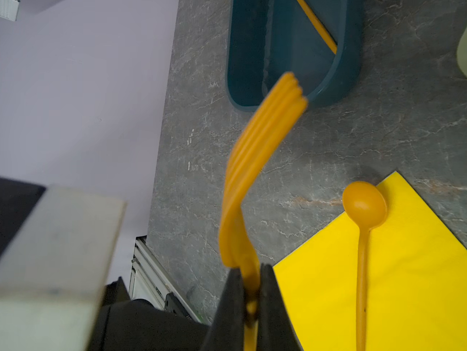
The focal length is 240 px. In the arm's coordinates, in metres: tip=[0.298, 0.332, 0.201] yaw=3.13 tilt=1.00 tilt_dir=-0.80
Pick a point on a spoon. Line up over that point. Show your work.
Spoon: at (364, 204)
Where the gripper would land: (401, 224)
Offset right in the picture ≈ -0.023 m
Offset up in the picture ≈ 0.017 m
Picture right, in the arm's axes = (cos(yaw), sin(yaw)) = (cos(3.13), sin(3.13)) = (-1.000, 0.012)
Picture up, in the arm's axes = (-sin(yaw), cos(yaw)) = (-0.012, -1.000)
Move = offset right · picture right + offset up · picture up = -0.023 · (-1.000, 0.012) + 0.017 · (-0.012, -1.000) = (0.023, -0.017) m
Goal = tip + move = (0.298, 0.332) + (0.023, -0.017) = (0.321, 0.315) m
Distance to move = √(0.023² + (-0.017)²) = 0.029 m
Lined up already (within 0.02 m)? 0.029 ≥ 0.02, so no
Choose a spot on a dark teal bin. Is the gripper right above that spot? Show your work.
Dark teal bin: at (275, 42)
Where the gripper would land: (401, 224)
Offset right in the picture ≈ -0.136 m
Offset up in the picture ≈ 0.221 m
Picture right, in the arm's axes = (cos(yaw), sin(yaw)) = (cos(3.13), sin(3.13)) = (-1.000, 0.012)
Picture up, in the arm's axes = (-sin(yaw), cos(yaw)) = (-0.012, -1.000)
Move = offset right · picture right + offset up · picture up = -0.136 · (-1.000, 0.012) + 0.221 · (-0.012, -1.000) = (0.133, -0.223) m
Goal = tip + move = (0.298, 0.332) + (0.133, -0.223) = (0.431, 0.109) m
Distance to move = √(0.133² + (-0.223)²) = 0.260 m
Lined up (within 0.02 m)? 0.260 ≥ 0.02, so no
